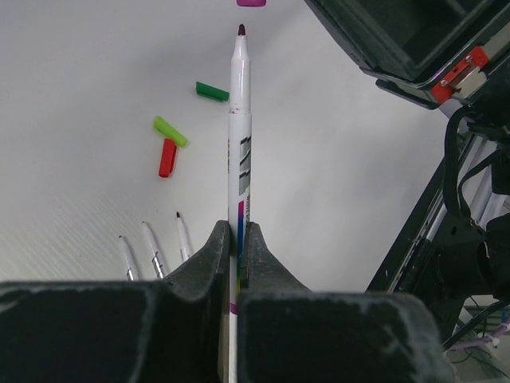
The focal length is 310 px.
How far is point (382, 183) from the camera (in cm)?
42.7
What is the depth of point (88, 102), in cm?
32.6
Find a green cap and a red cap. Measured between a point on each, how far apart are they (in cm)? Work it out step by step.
Green cap: at (162, 125), depth ≈ 33.7 cm
Red cap: at (169, 153), depth ≈ 33.0 cm
Offset in the image plane ≈ 3.3 cm
Depth offset = 33.7 - 33.0 = 0.7 cm
Total distance = √(offset in the image plane² + depth offset²) = √(3.3² + 0.7²) = 3.4 cm
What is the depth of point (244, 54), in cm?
12.2
